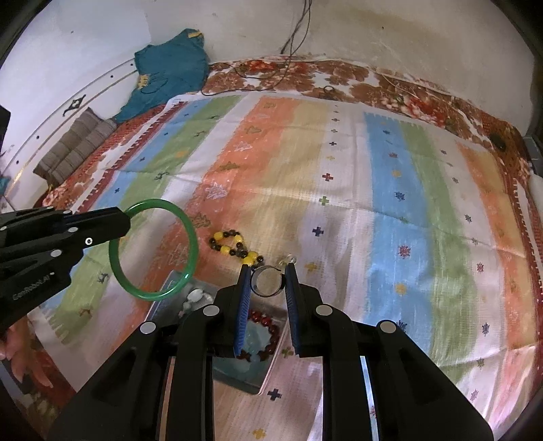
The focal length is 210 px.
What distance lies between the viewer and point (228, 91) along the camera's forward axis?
651 millimetres

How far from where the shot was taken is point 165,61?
698 millimetres

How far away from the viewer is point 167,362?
6.0 centimetres

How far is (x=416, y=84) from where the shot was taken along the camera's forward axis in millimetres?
549

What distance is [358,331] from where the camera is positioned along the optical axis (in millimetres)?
69

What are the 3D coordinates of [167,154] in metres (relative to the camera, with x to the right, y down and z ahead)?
(-0.256, -0.165, 0.448)

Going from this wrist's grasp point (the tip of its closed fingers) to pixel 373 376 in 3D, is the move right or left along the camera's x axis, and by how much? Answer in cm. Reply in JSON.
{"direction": "right", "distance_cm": 3.6}

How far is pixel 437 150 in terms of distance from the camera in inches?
16.26

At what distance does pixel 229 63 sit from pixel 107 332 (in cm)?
107.9

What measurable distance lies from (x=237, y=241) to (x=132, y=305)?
194 millimetres

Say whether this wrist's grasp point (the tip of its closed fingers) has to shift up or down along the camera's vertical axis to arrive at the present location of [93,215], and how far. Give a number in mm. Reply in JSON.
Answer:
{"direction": "up", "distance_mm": 41}

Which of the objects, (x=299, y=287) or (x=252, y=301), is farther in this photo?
(x=252, y=301)

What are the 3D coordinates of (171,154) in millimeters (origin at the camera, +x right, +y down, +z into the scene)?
(-241, -164, 447)

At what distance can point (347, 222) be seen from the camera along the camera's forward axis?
1.000ft

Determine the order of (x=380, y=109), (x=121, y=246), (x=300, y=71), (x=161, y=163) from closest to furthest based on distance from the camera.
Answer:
(x=121, y=246) → (x=161, y=163) → (x=380, y=109) → (x=300, y=71)

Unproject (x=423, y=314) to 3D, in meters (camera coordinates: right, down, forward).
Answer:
(0.212, 0.130, 0.212)

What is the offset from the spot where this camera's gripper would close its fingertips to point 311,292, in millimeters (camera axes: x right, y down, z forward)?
(18, -3, -36)

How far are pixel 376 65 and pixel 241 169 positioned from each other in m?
0.78

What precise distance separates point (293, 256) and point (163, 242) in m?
0.21

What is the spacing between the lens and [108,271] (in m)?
0.28

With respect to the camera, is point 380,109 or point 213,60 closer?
point 380,109

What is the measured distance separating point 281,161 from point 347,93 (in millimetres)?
441

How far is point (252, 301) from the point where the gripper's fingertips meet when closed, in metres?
0.14

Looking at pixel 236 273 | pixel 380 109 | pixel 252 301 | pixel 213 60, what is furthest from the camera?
pixel 213 60

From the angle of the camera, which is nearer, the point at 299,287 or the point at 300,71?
the point at 299,287

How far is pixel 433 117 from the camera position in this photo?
0.50 metres

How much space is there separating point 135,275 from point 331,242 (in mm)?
305
